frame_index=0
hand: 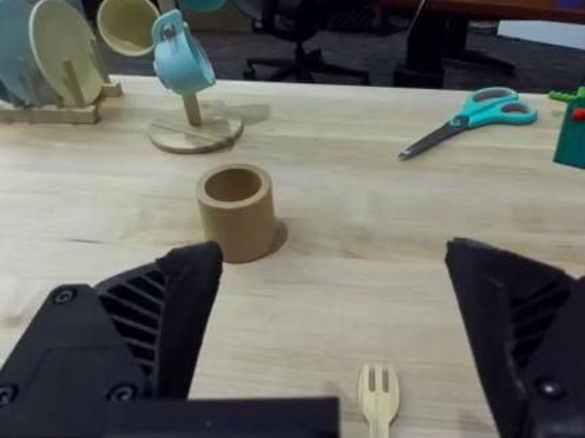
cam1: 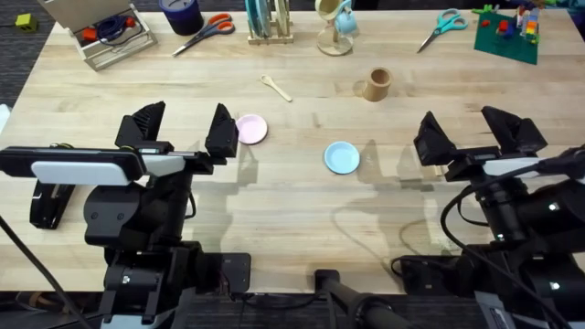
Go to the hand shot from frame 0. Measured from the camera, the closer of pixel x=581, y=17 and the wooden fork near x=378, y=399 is the wooden fork near x=378, y=399.
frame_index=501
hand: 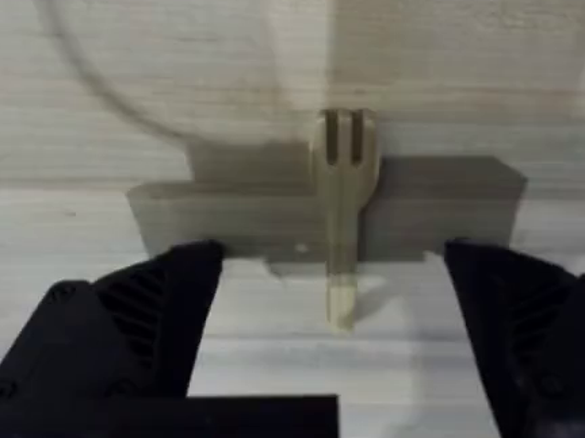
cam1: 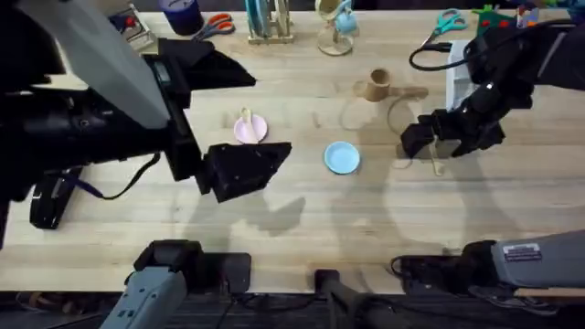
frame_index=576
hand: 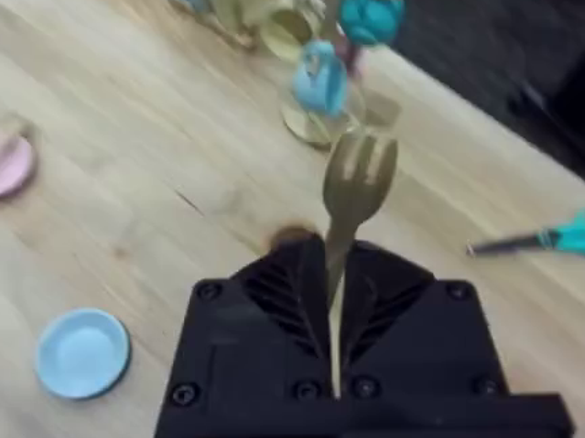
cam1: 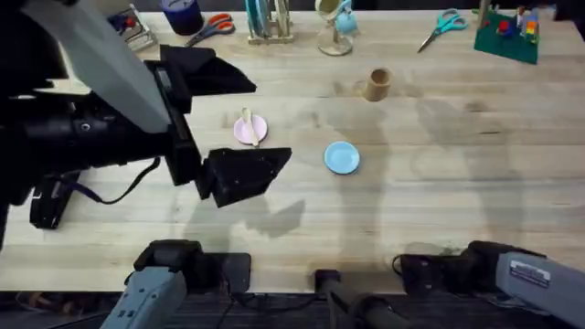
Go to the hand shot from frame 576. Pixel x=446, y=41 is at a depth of one hundred seventy-three centimetres.
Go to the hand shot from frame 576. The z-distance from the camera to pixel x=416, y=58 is one hundred sixty-nine centimetres.
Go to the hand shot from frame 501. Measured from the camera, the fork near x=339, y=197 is eighteen centimetres away.
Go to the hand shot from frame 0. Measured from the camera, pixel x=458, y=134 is fifty-four centimetres away.
